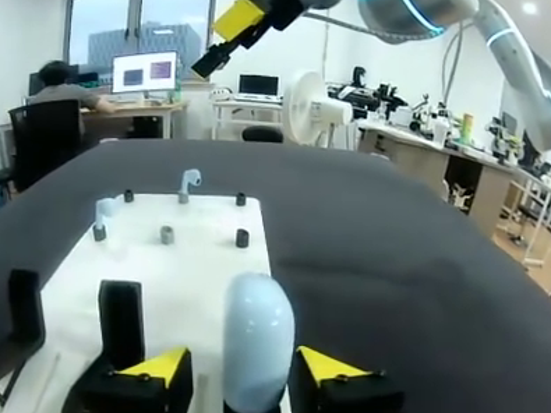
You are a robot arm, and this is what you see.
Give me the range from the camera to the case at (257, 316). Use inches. Around 3.2 in.
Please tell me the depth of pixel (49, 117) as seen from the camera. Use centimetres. I'd say 118.1 cm.
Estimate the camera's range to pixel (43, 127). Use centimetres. It's about 118.7 cm away.
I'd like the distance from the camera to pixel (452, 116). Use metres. About 2.018 m from the camera.
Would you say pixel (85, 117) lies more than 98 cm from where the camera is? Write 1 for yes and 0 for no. 1
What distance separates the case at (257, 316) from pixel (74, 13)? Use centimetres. That's roughly 365.4 cm.
